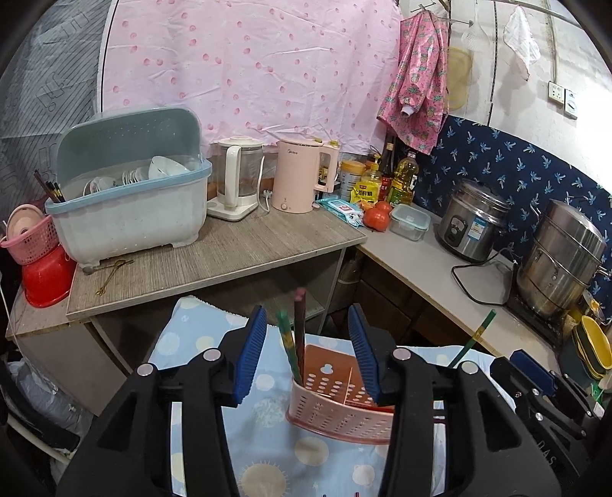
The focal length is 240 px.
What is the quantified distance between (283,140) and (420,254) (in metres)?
0.569

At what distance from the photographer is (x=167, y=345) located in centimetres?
33.6

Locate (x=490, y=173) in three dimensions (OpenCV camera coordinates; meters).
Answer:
(0.795, -0.325, 0.750)

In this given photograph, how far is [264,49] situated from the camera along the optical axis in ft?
1.768

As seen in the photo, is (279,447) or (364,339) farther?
(279,447)

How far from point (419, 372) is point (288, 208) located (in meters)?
0.715

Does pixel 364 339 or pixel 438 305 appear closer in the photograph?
pixel 364 339

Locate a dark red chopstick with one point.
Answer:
[299,328]

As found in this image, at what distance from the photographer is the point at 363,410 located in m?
0.190

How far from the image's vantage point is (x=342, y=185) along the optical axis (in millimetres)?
922

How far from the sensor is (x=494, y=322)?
1.514 ft

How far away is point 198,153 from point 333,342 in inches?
20.57

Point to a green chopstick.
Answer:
(289, 350)

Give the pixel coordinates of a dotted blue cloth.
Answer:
(268, 451)

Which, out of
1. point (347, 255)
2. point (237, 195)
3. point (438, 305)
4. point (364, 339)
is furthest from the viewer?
point (347, 255)

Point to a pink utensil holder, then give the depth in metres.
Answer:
(337, 405), 0.200 metres

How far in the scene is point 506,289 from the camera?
0.604m

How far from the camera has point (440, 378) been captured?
6.5 centimetres

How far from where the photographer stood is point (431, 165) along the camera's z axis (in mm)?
1009

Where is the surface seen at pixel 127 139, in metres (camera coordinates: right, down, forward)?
(-0.468, -0.284, 0.432)

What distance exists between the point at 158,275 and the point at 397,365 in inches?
18.98
